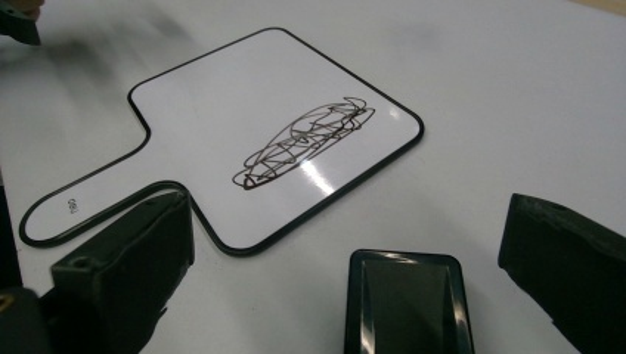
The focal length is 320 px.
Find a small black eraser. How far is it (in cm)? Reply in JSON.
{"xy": [405, 303], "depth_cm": 13.3}
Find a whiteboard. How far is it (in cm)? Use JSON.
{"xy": [253, 140], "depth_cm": 23.2}
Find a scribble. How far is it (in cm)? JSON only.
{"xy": [306, 143], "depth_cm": 22.6}
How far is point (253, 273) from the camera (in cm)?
17.4
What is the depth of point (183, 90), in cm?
27.7
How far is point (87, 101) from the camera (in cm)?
28.5
